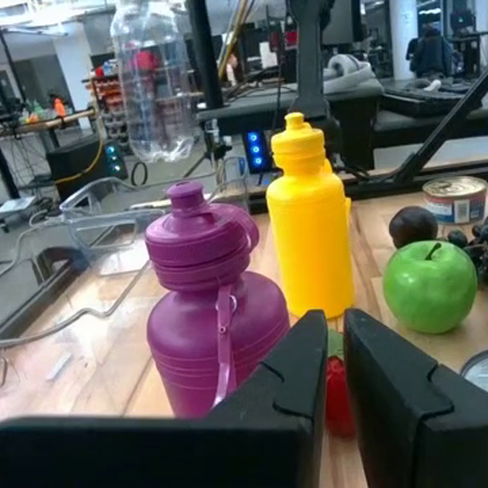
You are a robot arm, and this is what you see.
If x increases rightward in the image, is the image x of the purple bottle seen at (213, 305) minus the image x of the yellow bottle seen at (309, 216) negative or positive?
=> negative
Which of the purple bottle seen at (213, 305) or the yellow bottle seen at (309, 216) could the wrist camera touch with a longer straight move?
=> the yellow bottle
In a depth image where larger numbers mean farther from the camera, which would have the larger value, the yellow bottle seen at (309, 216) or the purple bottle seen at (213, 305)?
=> the yellow bottle
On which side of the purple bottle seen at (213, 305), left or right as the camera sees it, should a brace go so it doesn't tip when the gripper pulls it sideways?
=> right
